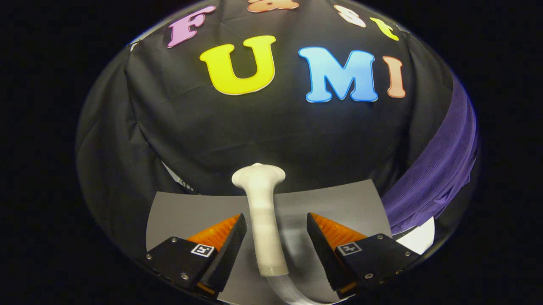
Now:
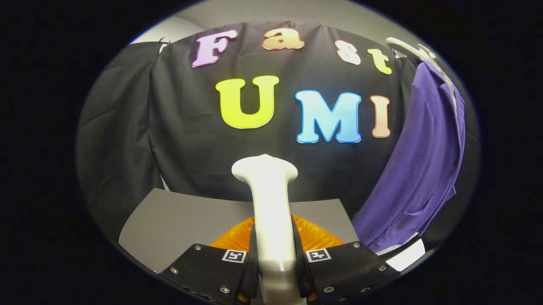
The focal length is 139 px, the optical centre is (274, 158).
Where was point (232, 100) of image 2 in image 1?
[222, 67]
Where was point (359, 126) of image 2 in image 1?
[374, 84]
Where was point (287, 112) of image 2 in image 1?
[291, 70]
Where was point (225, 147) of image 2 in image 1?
[225, 118]
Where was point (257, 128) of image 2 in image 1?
[258, 92]
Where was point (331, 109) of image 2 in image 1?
[342, 66]
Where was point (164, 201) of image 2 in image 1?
[171, 207]
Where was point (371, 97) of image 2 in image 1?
[384, 57]
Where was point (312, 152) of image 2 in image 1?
[326, 112]
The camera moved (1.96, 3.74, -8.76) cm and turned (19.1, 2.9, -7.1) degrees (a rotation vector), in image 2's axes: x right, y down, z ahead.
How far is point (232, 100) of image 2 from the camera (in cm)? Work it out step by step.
Same point in image 1: (222, 67)
Lens distortion: too large to triangulate
Depth ≈ 62.6 cm
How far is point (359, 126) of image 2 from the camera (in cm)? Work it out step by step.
Same point in image 1: (374, 84)
Lens distortion: too large to triangulate
Depth ≈ 65.9 cm
